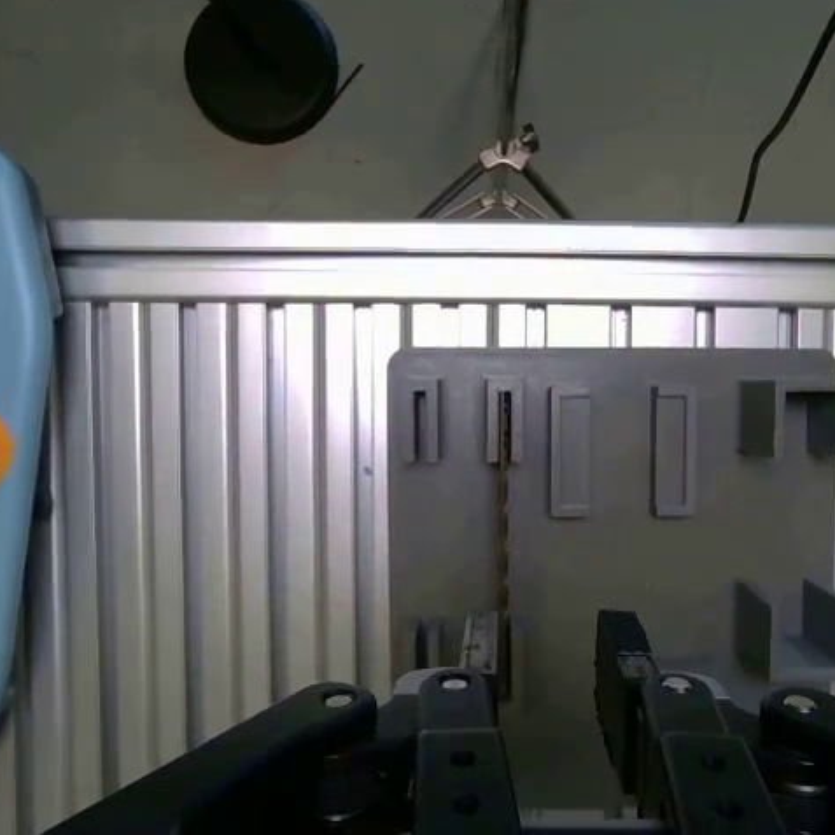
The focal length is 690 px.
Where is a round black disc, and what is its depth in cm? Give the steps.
Location: (259, 98)
Opposite edges: (189, 83), (337, 59)
Span in the image = √((337 - 189)² + (83 - 59)²) = 150 px
Actual span ≈ 23.1 cm
Depth = focal length × actual span / span in the image = 690 × 23.1 / 150 = 106.3 cm
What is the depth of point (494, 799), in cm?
8.0
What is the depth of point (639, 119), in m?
1.102
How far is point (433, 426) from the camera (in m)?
0.293
